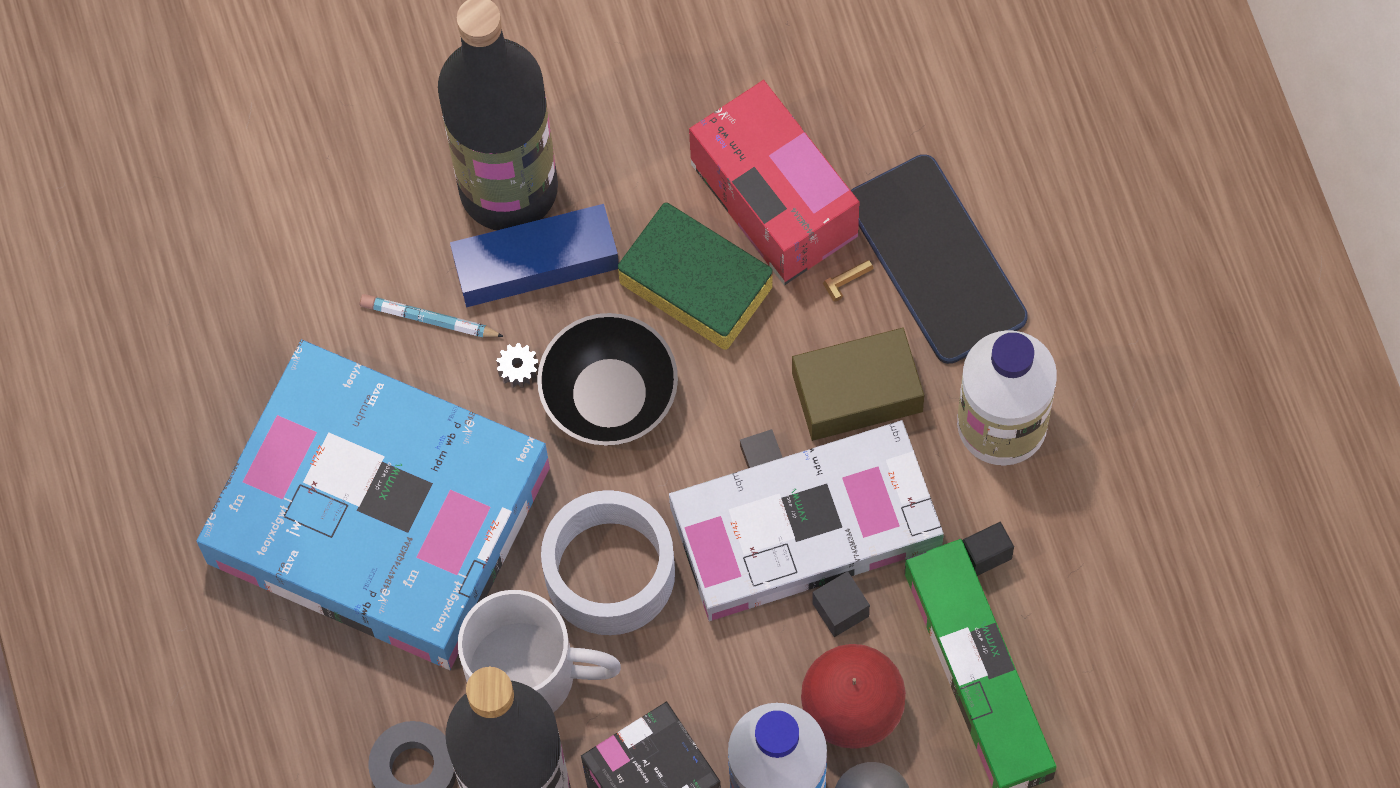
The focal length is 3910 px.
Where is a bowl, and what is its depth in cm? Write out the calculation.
Position in the image: (607, 379)
Opposite edges: (559, 427), (655, 331)
Apparent size = sqrt((655 - 559)^2 + (427 - 331)^2) = 136 px
Real size: about 10.1 cm
Depth = focal length * real size / apparent size = 3910 * 10.1 / 136 = 290.4 cm
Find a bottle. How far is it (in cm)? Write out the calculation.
Position in the image: (497, 123)
Opposite edges: (444, 122), (546, 102)
Apparent size = sqrt((546 - 444)^2 + (122 - 102)^2) = 104 px
Real size: about 7.5 cm
Depth = focal length * real size / apparent size = 3910 * 7.5 / 104 = 282.0 cm
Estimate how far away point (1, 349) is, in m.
2.95
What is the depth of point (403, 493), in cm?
284.0
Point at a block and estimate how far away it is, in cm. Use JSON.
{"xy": [760, 448], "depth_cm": 289.0}
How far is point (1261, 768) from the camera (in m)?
2.82
